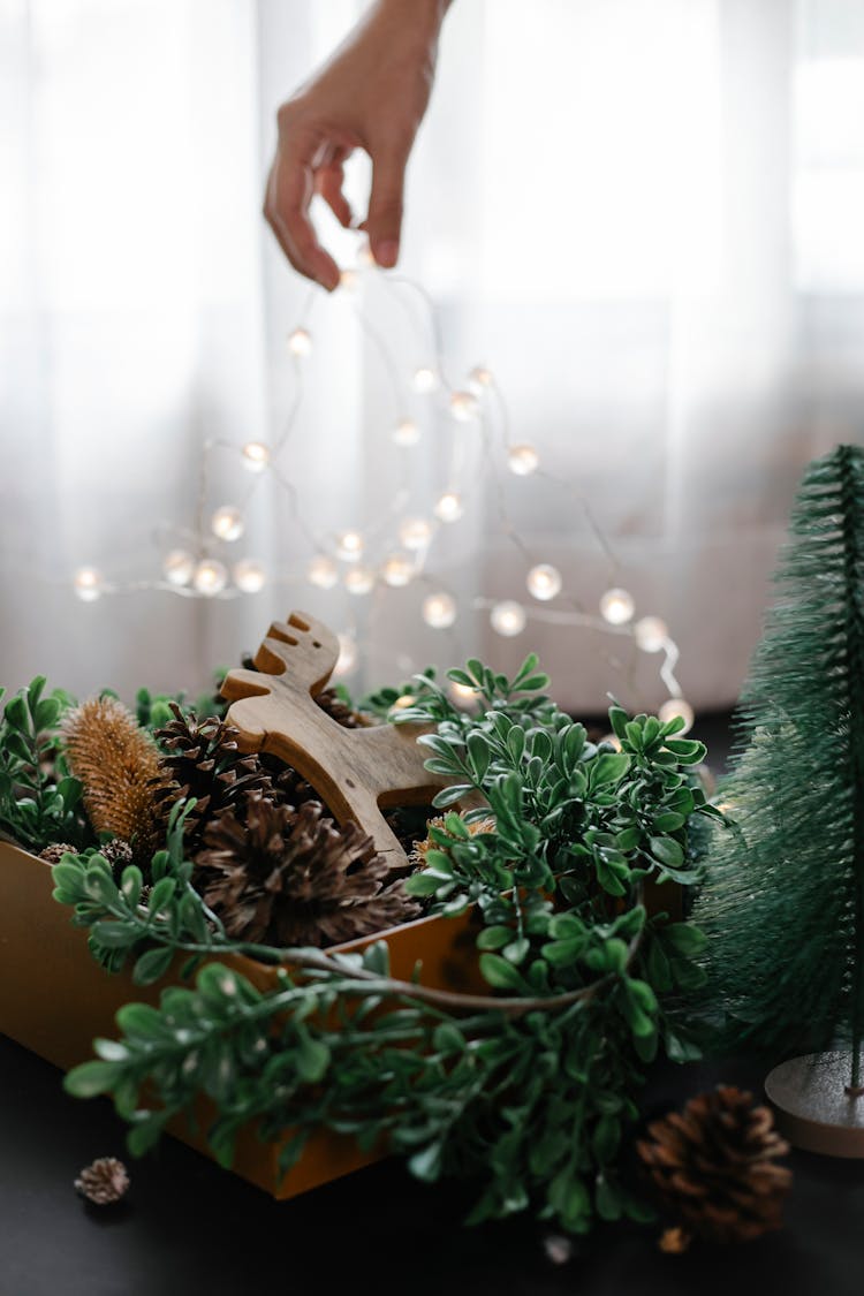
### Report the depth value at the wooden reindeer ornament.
~74.9 centimetres.

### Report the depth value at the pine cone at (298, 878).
~65.9 centimetres.

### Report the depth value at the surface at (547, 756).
~73.6 centimetres.

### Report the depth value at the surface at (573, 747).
~72.8 centimetres.

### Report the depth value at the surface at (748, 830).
~69.8 centimetres.

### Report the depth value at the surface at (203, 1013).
~60.8 centimetres.

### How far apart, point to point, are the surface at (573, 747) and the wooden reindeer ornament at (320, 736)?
~8.7 centimetres.

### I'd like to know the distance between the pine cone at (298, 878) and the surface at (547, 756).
~11.5 centimetres.

